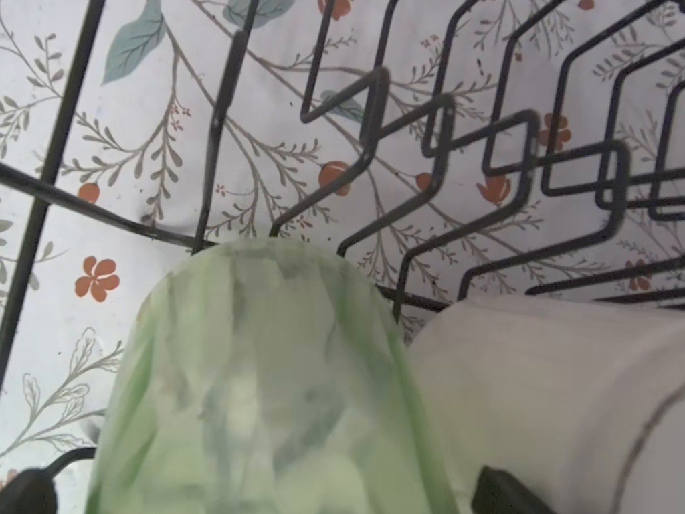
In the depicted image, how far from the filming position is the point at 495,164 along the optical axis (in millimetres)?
216

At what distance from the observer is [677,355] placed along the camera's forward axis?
10.5 cm

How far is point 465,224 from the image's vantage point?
8.31 inches

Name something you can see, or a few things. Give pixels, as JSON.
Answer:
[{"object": "clear green tumbler", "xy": [256, 380]}]

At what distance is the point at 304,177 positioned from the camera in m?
0.19

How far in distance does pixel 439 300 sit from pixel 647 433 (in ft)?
0.36

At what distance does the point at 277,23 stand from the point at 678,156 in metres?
0.20

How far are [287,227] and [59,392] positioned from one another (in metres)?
0.11

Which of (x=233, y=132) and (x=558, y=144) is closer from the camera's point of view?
(x=233, y=132)

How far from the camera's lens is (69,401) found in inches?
6.26

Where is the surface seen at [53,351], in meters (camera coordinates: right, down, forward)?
(-0.111, 0.034, 0.158)

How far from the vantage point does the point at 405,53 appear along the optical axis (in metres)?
0.20

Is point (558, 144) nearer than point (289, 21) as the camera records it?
No

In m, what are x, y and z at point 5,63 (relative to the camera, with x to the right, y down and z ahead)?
(-0.133, -0.071, 0.155)

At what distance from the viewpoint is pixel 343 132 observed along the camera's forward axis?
0.641 ft

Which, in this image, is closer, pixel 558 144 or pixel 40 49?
pixel 40 49

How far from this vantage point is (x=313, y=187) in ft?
0.63
